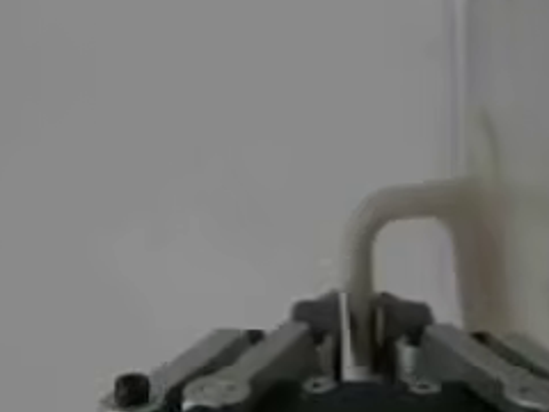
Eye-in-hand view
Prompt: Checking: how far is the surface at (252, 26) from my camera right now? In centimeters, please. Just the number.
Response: 51.4

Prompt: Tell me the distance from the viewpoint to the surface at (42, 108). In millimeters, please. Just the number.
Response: 519

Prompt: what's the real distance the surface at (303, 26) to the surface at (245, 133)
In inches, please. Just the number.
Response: 3.3

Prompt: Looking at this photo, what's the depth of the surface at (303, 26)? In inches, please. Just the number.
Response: 20.2

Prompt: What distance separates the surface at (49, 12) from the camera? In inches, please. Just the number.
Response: 20.2

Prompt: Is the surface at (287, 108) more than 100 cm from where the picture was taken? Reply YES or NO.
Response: NO

